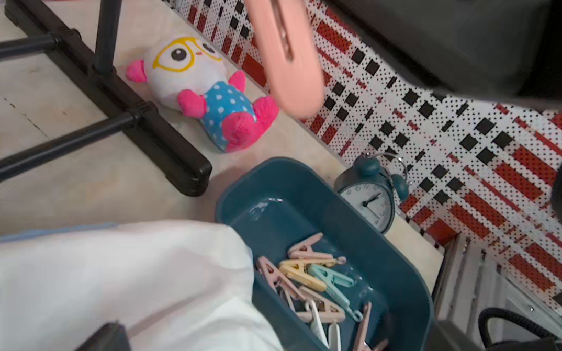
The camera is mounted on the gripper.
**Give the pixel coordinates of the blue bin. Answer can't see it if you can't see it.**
(256,199)

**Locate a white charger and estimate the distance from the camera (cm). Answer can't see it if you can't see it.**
can't see it

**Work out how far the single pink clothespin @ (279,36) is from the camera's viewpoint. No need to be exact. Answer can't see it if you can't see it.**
9 centimetres.

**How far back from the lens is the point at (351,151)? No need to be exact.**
68 centimetres.

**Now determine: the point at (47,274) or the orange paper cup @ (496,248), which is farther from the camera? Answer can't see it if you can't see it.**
can't see it

